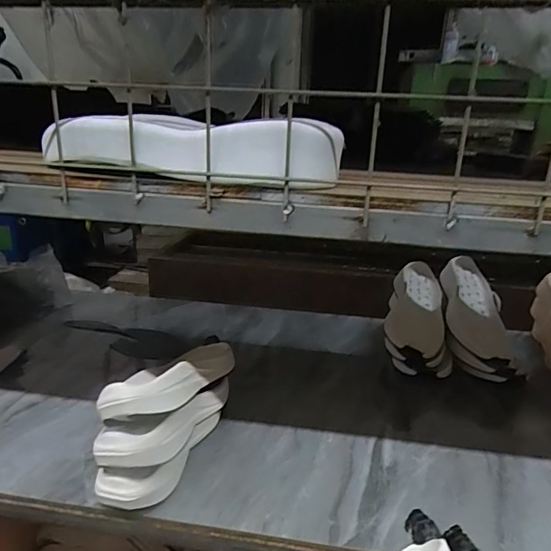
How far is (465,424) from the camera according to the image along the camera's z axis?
777 mm

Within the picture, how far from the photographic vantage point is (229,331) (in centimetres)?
96.0

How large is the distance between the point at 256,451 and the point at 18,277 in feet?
2.378

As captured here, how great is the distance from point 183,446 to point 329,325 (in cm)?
52.2

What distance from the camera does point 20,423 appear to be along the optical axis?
67.9 cm

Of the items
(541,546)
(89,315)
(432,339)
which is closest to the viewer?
(541,546)

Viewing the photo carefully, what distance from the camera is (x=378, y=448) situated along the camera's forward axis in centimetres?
64.5

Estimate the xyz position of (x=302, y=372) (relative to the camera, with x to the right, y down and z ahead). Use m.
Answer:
(0.050, 0.181, 0.832)

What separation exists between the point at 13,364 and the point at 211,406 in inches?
16.02

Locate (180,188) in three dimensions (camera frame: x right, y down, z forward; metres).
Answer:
(-0.083, -0.076, 0.389)

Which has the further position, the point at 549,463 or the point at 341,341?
the point at 341,341

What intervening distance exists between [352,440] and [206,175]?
0.468 metres

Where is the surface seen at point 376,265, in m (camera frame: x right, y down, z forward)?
(0.425, -0.042, 1.884)

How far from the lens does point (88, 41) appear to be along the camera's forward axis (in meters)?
1.060

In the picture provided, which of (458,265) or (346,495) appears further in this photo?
(458,265)

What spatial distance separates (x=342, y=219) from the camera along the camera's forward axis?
14.76 inches

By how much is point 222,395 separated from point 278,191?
1.253ft

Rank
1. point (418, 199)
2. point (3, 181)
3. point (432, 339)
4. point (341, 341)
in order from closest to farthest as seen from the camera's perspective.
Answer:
point (418, 199), point (3, 181), point (432, 339), point (341, 341)

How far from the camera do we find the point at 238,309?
110.0 centimetres

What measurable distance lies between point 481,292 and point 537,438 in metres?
0.312

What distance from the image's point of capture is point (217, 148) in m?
0.383

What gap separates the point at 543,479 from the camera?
59.4 cm

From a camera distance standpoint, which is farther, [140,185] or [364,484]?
[364,484]
